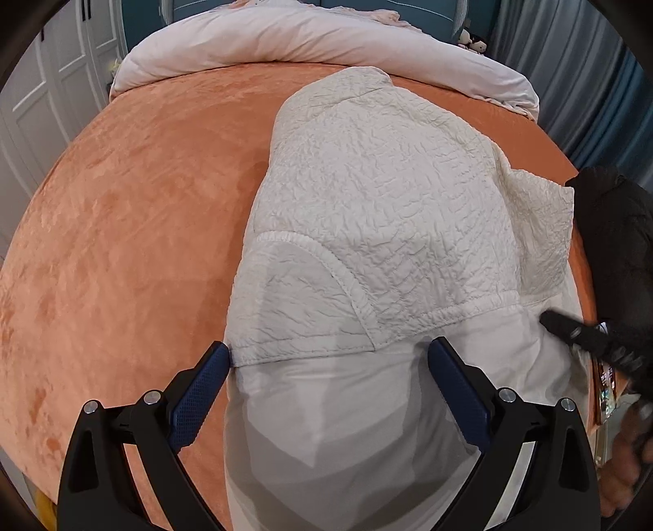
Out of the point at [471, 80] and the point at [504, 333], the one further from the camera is the point at [471, 80].
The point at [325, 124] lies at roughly 0.16 meters from the camera.
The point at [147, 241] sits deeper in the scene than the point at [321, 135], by 0.07 meters.
